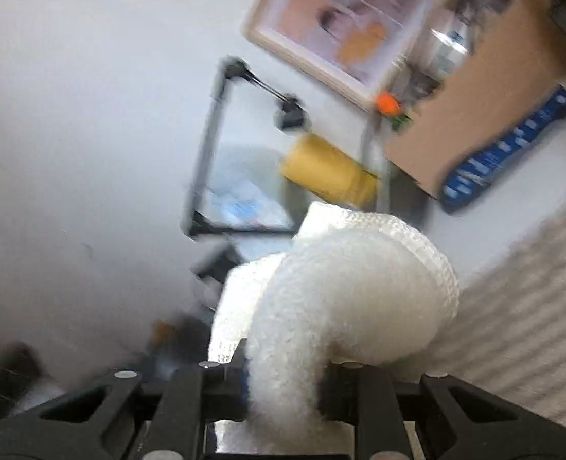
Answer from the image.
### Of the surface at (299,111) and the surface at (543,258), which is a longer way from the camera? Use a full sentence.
Ranking the surface at (299,111) and the surface at (543,258) by depth, the farther comes out as the surface at (299,111).

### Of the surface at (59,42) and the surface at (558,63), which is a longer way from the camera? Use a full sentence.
Ranking the surface at (59,42) and the surface at (558,63) by depth, the farther comes out as the surface at (59,42).

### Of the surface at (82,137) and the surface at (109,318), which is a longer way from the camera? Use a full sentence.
Ranking the surface at (82,137) and the surface at (109,318) by depth, the farther comes out as the surface at (109,318).

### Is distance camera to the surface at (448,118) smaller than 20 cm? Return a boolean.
False

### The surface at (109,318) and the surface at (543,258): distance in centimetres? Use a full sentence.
The surface at (109,318) and the surface at (543,258) are 123.7 cm apart.

